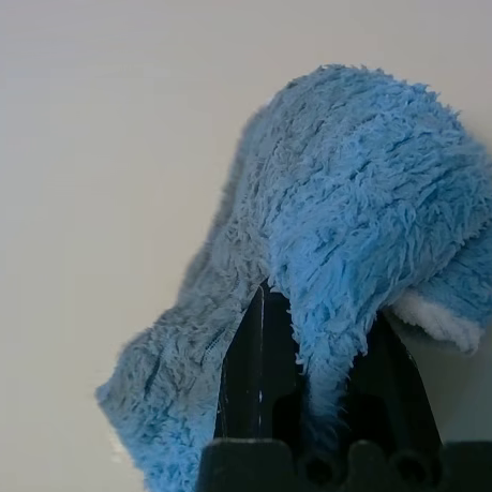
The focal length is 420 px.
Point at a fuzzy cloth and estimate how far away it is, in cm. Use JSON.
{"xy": [368, 236], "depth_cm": 8.6}
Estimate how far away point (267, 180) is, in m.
0.113
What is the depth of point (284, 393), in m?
0.077
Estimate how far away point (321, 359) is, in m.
0.082
